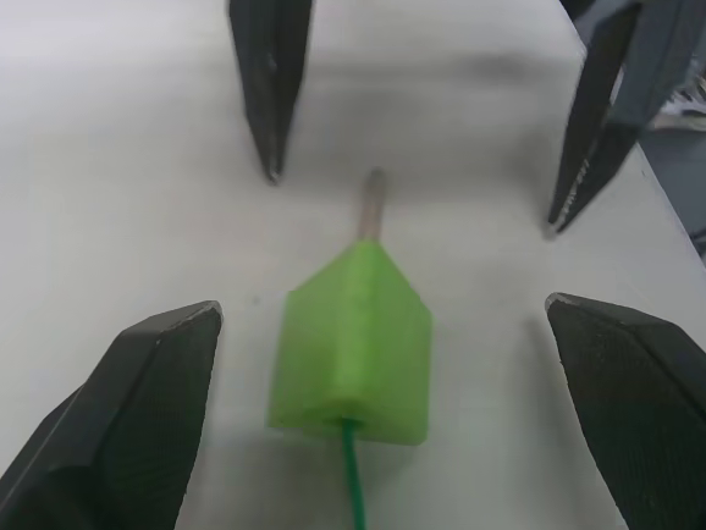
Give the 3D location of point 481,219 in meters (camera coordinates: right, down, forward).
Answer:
(0.032, -0.012, 0.122)

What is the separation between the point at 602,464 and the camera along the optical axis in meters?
0.08

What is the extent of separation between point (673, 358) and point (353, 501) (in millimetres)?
57

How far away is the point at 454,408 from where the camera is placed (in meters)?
0.10

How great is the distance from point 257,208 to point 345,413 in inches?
2.43

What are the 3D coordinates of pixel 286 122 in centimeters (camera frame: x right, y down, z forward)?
(-1.7, -3.6, 12.2)

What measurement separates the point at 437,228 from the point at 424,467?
2.21 inches

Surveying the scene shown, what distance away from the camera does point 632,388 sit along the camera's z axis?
0.233 ft

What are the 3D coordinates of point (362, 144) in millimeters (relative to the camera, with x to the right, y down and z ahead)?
(3, -33, 135)

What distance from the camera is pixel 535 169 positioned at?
0.433 feet

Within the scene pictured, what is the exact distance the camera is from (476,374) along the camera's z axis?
0.10 m

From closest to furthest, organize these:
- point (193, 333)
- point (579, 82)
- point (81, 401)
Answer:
point (81, 401)
point (193, 333)
point (579, 82)

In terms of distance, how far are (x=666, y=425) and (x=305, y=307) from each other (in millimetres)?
62

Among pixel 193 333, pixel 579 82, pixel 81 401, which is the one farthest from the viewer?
pixel 579 82

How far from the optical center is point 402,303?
0.09 metres

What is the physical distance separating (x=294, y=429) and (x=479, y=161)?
86 mm

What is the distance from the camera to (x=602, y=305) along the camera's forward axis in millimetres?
87

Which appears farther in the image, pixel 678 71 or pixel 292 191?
pixel 292 191

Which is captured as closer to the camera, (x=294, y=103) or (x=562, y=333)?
(x=562, y=333)

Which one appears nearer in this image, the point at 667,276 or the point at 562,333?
the point at 562,333

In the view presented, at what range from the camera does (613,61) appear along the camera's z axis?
0.10 metres

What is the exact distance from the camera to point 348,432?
0.09 metres

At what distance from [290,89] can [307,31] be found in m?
0.02
